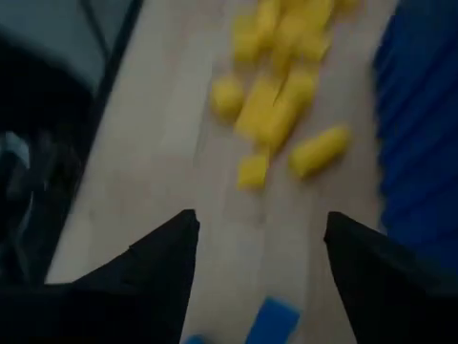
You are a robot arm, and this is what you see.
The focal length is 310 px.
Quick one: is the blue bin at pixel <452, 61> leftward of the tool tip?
nope

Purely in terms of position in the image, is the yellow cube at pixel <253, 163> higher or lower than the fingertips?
higher

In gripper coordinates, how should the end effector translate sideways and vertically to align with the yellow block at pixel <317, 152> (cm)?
right 7.7 cm, down 3.4 cm

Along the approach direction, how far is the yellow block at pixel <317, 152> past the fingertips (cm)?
20.4 cm

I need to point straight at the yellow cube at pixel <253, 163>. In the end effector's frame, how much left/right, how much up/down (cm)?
right 1.3 cm, down 4.6 cm

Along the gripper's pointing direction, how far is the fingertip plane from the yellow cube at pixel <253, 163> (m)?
0.203 m

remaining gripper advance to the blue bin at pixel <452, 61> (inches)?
4.6 in

